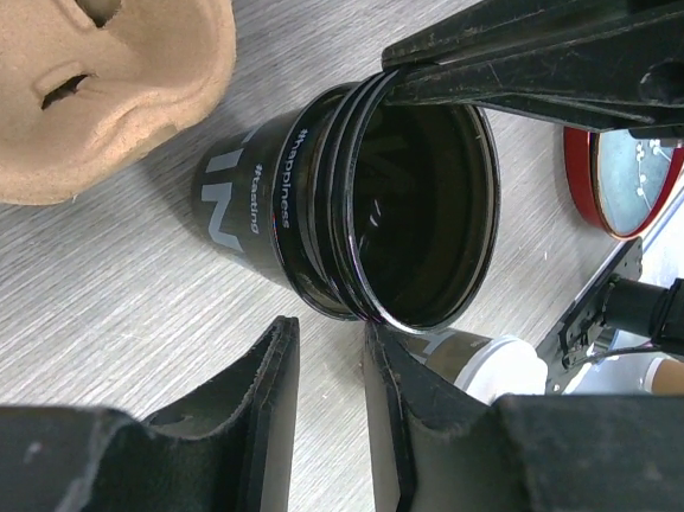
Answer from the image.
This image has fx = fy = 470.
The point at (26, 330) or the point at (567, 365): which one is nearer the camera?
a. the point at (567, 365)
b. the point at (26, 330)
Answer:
b
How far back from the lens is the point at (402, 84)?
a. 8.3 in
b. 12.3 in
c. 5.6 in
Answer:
c
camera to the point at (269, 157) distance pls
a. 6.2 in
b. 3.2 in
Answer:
a
